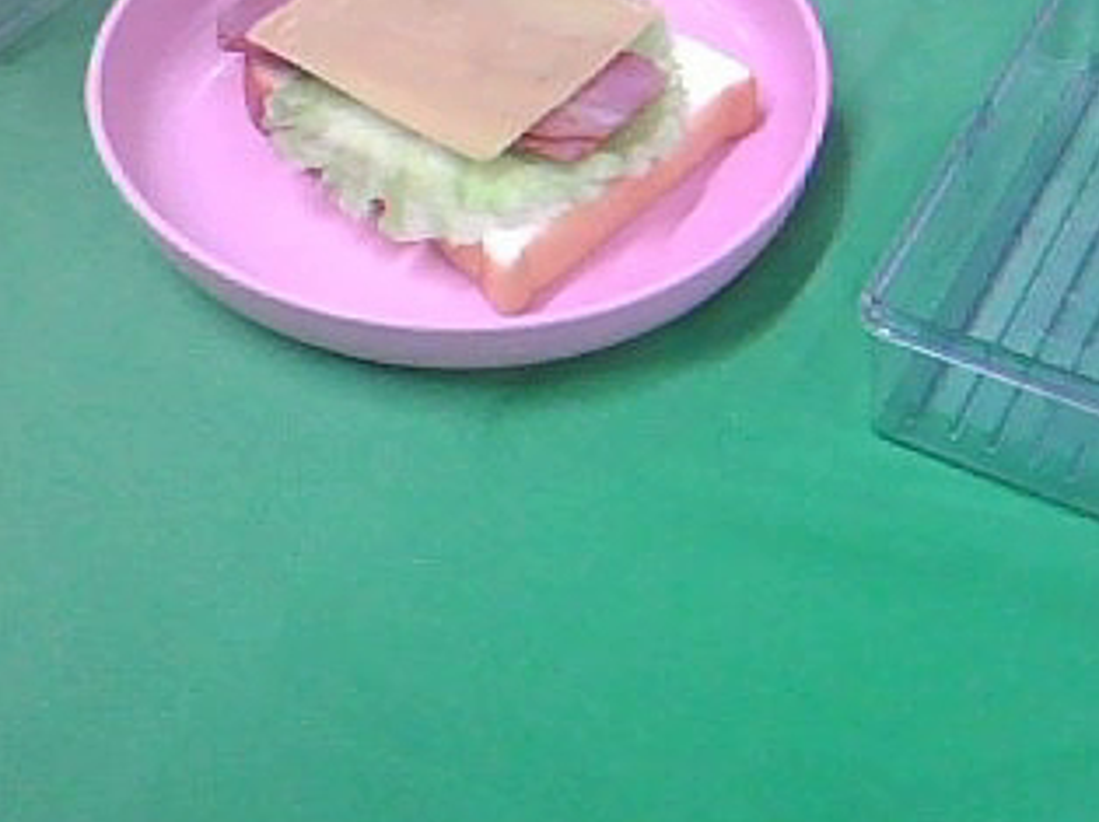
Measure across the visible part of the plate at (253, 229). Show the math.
Real size ~ 20.0 cm
Opposite edges: (89, 108), (827, 108)
Apparent size = 827 - 89 = 738 px
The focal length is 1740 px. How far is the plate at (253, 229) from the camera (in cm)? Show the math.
Distance = focal length * real size / apparent size = 1740 * 20.0 / 738 = 47.2 cm
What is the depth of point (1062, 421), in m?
0.44
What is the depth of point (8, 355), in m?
0.46
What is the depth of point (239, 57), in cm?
51.3
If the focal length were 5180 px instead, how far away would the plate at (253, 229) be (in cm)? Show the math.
Distance = focal length * real size / apparent size = 5180 * 20.0 / 738 = 140.4 cm
